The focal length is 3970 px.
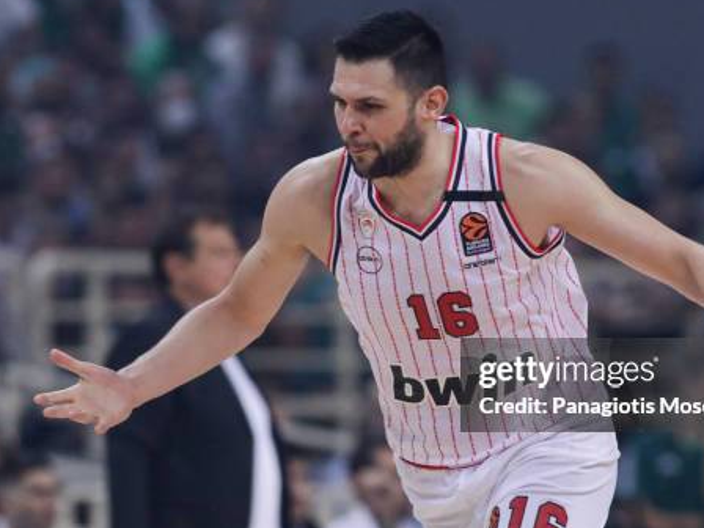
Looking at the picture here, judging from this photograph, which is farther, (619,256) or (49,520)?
(49,520)

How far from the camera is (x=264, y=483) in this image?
50.2 feet

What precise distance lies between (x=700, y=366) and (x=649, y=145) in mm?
11130

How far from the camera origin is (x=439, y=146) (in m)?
12.3

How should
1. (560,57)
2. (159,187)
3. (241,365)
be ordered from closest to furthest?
(241,365) → (159,187) → (560,57)

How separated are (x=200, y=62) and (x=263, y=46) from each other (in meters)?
0.47

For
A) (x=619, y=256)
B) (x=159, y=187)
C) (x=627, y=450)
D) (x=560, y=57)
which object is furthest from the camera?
(x=560, y=57)

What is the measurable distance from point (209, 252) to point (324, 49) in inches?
527

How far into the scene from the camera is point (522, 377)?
484 inches

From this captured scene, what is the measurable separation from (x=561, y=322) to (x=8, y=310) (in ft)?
39.0

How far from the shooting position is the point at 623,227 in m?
11.7

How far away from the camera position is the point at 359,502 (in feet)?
65.7

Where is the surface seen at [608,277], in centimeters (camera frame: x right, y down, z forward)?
(160, 8, 2477)

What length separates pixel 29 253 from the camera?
2489cm

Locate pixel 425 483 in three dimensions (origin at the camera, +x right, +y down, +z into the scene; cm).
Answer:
(23, 70, 1261)

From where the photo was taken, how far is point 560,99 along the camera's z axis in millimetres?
31606

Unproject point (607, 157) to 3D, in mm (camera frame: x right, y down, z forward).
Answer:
(1847, -767, 28743)

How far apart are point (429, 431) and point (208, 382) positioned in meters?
2.87

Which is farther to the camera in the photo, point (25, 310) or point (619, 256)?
point (25, 310)

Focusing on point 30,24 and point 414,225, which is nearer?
point 414,225

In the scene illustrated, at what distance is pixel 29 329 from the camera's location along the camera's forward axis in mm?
24072

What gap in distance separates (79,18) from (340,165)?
1649 cm

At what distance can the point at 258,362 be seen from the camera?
81.1ft
